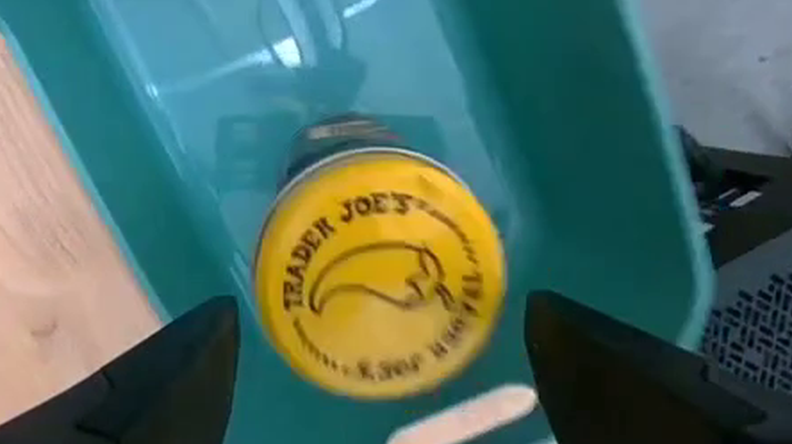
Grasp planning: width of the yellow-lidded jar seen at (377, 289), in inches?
1.9

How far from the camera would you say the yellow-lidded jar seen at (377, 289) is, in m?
0.107

